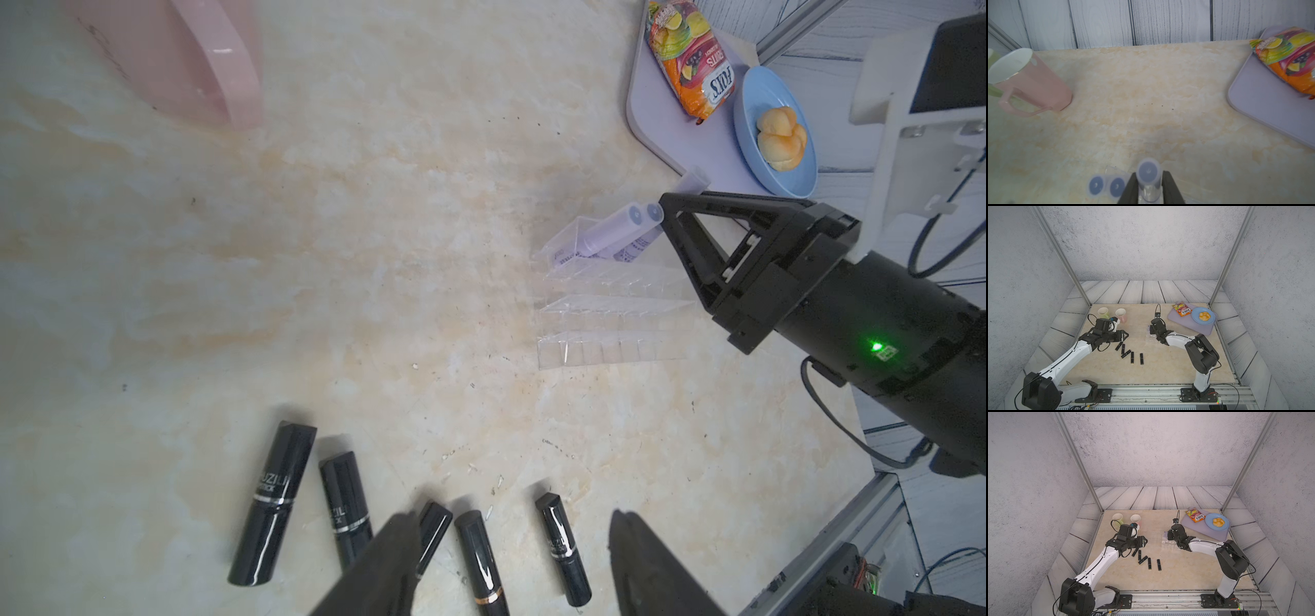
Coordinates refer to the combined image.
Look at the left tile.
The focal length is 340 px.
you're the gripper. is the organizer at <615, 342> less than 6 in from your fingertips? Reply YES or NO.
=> NO
